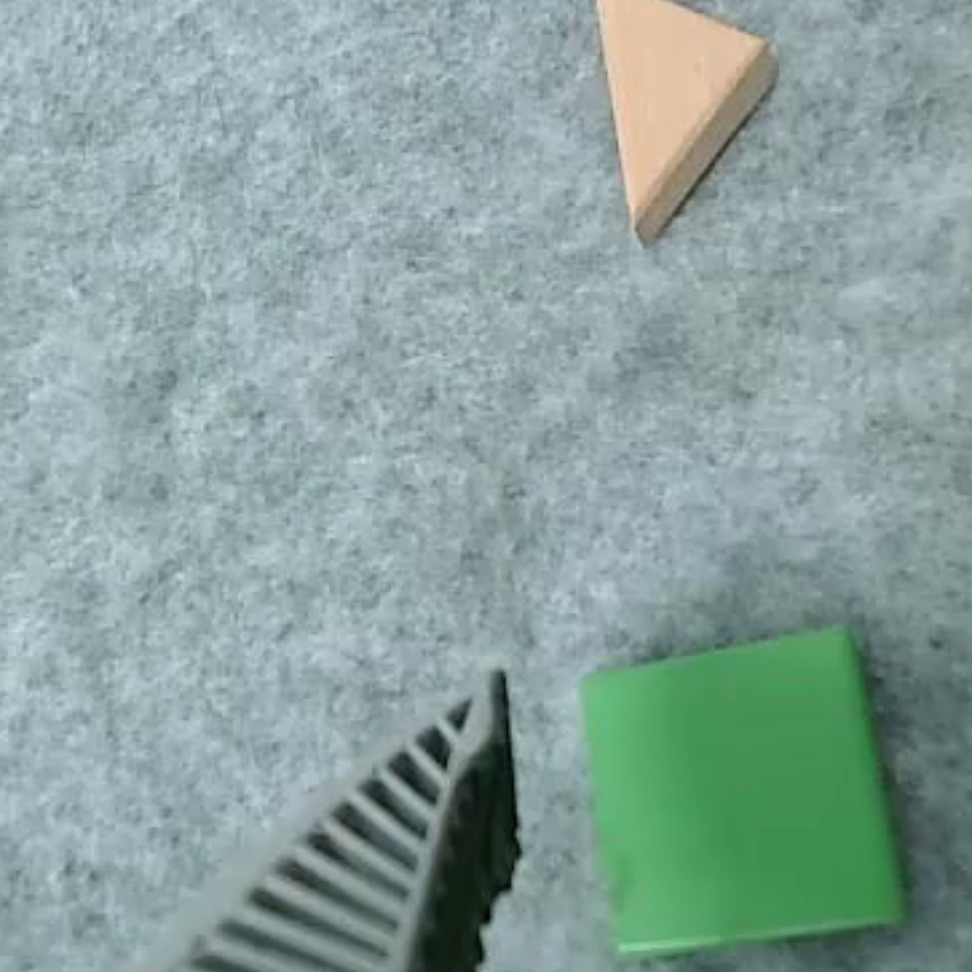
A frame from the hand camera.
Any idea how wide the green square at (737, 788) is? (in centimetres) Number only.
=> 3.6
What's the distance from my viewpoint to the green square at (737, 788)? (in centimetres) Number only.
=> 14.5
